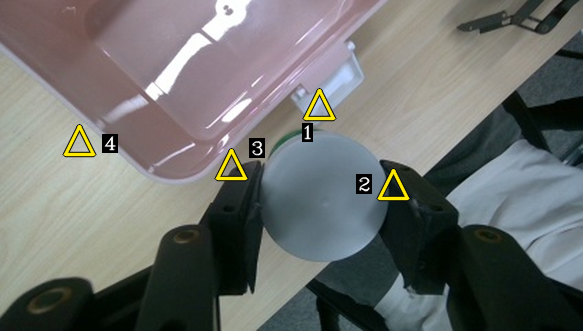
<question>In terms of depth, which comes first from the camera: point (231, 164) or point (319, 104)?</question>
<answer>point (319, 104)</answer>
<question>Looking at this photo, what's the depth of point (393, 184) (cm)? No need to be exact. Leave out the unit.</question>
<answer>9</answer>
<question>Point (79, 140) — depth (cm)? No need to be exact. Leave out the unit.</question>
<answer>26</answer>
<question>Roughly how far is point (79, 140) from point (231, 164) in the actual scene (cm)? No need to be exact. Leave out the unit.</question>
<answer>13</answer>
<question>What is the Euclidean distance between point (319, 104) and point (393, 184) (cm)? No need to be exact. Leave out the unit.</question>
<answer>11</answer>
